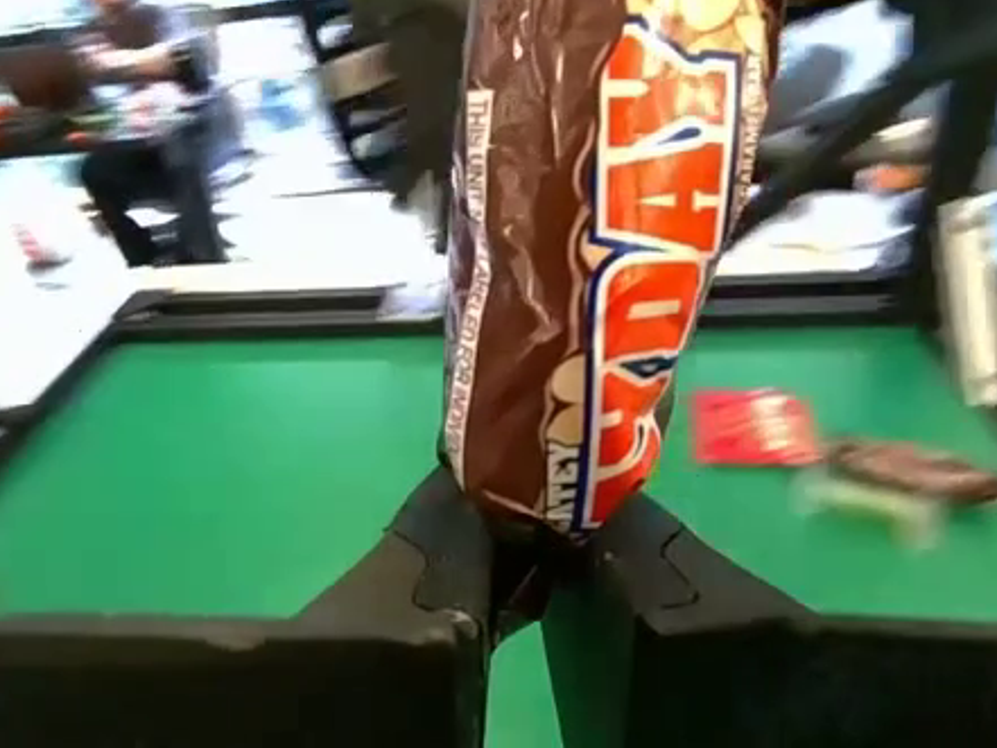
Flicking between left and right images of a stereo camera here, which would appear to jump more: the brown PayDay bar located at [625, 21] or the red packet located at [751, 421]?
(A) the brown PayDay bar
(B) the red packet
A
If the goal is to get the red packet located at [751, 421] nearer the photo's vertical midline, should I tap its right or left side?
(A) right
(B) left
A
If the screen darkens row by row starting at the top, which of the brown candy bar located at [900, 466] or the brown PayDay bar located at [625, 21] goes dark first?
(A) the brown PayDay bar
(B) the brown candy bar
A
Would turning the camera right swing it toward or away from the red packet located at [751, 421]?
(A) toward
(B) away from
A
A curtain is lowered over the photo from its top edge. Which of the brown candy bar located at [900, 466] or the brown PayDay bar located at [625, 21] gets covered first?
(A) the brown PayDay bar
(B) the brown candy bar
A
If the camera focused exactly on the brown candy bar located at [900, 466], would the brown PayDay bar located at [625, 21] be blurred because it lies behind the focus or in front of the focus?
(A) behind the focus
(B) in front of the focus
B
